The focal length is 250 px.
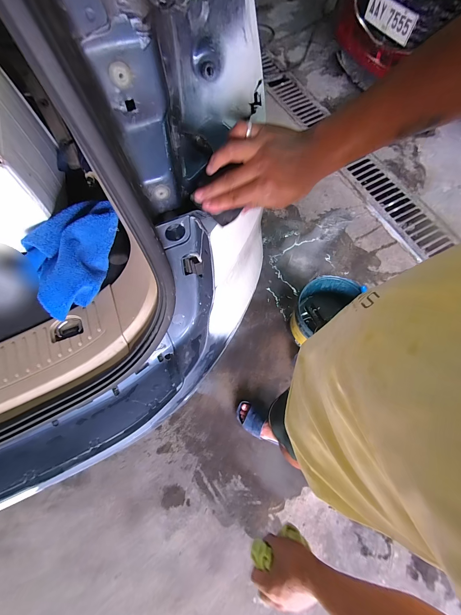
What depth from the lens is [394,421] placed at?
22.1 cm

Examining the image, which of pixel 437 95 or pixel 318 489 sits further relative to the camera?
pixel 318 489

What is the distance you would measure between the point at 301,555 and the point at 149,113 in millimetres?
703

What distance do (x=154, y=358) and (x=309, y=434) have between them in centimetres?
33.0

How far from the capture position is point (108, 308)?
515 millimetres

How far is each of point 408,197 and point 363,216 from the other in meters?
0.397

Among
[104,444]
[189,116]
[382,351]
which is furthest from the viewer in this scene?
[104,444]

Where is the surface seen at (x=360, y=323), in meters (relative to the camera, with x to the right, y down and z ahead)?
(0.165, 0.020, 0.322)

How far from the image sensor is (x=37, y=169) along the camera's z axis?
46.0 cm

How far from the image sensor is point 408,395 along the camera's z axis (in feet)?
0.697

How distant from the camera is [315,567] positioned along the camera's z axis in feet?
1.398

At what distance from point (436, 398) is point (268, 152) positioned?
0.997ft

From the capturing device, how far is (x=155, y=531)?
1076 mm

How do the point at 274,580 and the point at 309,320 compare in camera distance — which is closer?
the point at 274,580

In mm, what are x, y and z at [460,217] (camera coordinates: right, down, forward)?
(1545, -602, 1711)

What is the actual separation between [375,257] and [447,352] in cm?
157.0

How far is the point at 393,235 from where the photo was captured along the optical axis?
66.24 inches

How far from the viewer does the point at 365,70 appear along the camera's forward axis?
201.2 centimetres

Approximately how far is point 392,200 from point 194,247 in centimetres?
193.6

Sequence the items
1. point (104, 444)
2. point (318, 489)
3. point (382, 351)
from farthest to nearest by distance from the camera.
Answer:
point (104, 444)
point (318, 489)
point (382, 351)

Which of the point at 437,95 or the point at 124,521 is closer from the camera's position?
the point at 437,95

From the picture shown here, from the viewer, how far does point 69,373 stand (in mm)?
485

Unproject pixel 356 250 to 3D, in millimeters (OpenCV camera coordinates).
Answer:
(776, -351, 1567)
